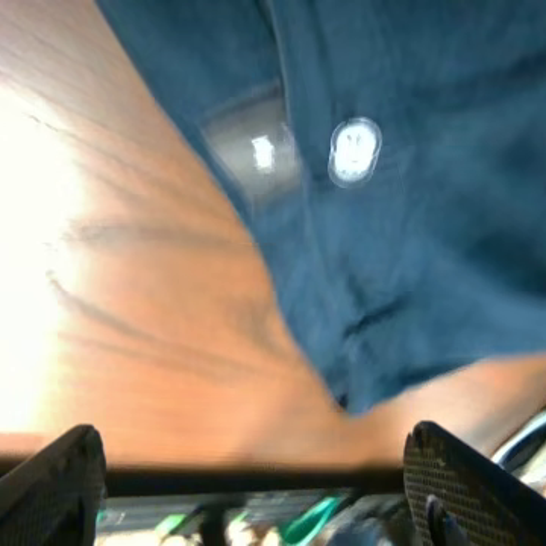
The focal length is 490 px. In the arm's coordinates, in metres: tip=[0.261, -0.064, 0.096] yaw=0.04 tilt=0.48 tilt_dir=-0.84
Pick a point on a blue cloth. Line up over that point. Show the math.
Blue cloth: at (533, 229)
Going straight down, the gripper lands at: (153, 152)
Gap right in the picture ≈ 0.189 m
Gap up in the picture ≈ -0.081 m
Picture right, in the arm's axes = (cos(yaw), sin(yaw)) = (cos(0.04), sin(0.04)) = (0.999, 0.040)
Picture up, in the arm's axes = (-sin(yaw), cos(yaw)) = (-0.040, 0.999)
Move = gap right · picture right + gap up · picture up = 0.189 · (0.999, 0.040) + (-0.081) · (-0.040, 0.999) = (0.192, -0.073) m
Target = tip + move = (0.261, -0.064) + (0.192, -0.073) = (0.453, -0.137) m
Length of the move = √(0.192² + (-0.073)²) = 0.205 m
Lined up to begin with (within 0.02 m)? 0.205 ≥ 0.02, so no
